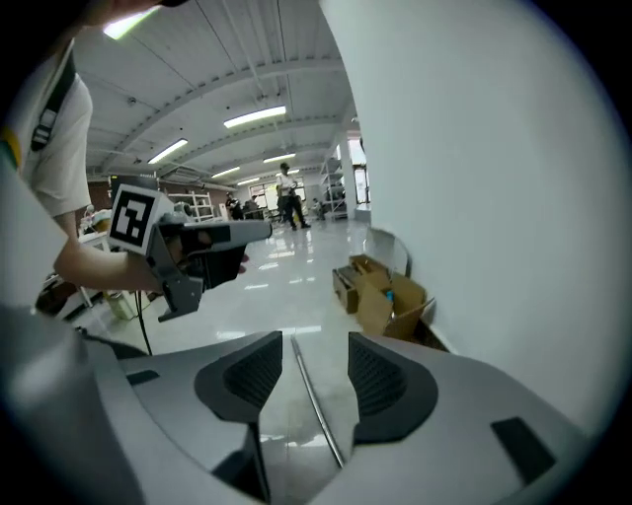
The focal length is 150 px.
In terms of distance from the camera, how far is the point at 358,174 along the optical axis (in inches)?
184.81

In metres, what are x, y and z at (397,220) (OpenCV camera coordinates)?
(0.348, -0.149, 0.560)

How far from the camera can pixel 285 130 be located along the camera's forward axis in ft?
11.742

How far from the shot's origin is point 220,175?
4.942 metres

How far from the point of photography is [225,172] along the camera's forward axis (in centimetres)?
468.1

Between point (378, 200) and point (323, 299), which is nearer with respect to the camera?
point (378, 200)

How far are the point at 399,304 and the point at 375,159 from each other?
2.171 ft

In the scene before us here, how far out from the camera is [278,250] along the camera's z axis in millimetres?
1975

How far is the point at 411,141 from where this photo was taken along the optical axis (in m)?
0.352

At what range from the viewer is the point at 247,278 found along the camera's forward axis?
118.2 cm

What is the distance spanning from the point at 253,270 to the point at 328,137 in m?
5.350

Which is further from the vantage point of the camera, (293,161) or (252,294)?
(293,161)

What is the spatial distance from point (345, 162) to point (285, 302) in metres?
4.794

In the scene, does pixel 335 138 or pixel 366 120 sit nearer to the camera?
pixel 366 120

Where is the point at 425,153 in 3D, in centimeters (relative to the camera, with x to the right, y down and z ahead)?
(32.0, -29.6, 31.8)

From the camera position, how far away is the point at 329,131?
396.2 centimetres

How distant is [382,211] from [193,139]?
4875 millimetres
